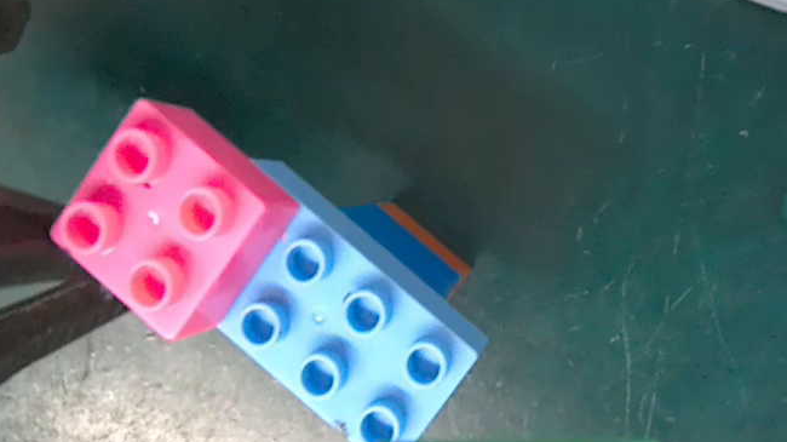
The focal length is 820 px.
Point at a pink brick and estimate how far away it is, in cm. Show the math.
Location: (174, 221)
Edge pixels: (110, 291), (234, 146)
Span in pixels = sqrt((234 - 110)^2 + (291 - 146)^2) = 191 px
Physical span ≈ 3.5 cm
Distance from the camera = focal length * physical span / span in pixels = 820 * 3.5 / 191 = 15.0 cm
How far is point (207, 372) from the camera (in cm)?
26.3
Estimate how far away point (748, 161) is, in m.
0.24
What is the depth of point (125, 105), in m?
0.26
